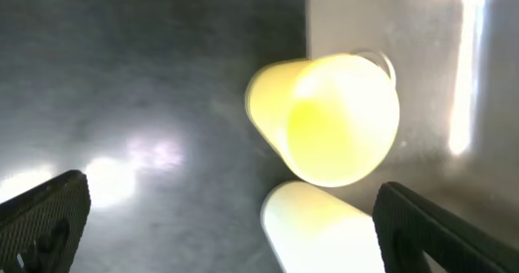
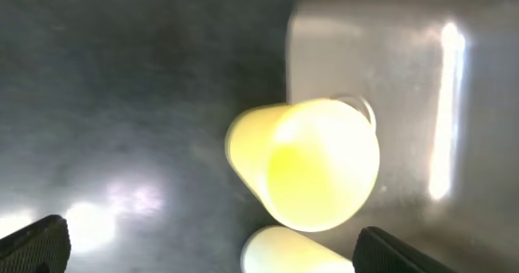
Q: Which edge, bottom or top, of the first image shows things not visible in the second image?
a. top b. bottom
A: b
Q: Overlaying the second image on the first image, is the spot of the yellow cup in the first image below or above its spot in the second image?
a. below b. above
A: b
